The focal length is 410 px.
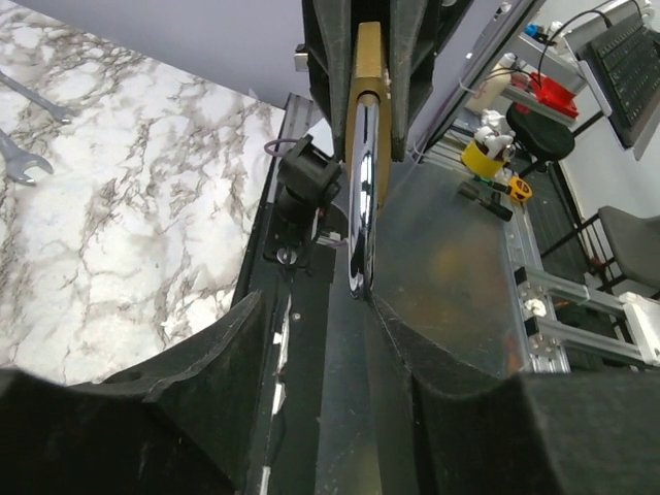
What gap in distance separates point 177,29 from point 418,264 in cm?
60.8

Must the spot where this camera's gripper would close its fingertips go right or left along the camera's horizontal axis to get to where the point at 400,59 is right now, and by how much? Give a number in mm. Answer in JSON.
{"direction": "right", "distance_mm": 35}

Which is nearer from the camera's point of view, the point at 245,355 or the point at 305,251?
the point at 245,355

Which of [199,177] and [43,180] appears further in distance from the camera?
[199,177]

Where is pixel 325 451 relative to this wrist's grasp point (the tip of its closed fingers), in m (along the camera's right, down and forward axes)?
(-0.003, 0.224, 0.341)

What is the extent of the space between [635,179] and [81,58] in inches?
105.41

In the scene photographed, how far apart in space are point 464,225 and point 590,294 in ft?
0.97

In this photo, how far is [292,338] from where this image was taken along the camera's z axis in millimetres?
553

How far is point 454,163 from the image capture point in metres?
0.93

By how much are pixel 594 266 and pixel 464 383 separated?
275.1 cm

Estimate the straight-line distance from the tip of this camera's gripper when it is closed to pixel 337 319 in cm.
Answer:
45.4

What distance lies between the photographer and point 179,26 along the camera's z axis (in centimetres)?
72.2

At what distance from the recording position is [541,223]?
2.43m

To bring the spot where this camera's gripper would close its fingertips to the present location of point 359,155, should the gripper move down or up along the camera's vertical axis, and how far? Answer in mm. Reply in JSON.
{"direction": "up", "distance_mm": 48}

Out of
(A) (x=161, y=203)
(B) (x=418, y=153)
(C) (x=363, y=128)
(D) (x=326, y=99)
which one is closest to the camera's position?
(C) (x=363, y=128)

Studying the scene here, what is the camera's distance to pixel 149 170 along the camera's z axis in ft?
2.00

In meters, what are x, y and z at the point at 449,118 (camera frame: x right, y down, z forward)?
(0.232, -0.268, 0.804)

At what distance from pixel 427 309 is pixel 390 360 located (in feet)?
1.99

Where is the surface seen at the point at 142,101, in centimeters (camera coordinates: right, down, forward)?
(-32.0, -25.4, 67.5)

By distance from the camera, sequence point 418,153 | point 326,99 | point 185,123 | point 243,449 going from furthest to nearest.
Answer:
point 418,153, point 185,123, point 326,99, point 243,449

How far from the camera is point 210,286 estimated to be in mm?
548

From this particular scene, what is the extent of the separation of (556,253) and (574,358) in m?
1.74

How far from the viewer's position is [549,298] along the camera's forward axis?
0.79 meters

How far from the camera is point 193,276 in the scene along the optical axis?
0.55m

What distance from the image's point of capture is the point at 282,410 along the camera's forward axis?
49.7 centimetres

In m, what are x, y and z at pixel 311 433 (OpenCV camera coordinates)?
(-0.026, 0.223, 0.496)

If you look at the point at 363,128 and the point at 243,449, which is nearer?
the point at 243,449
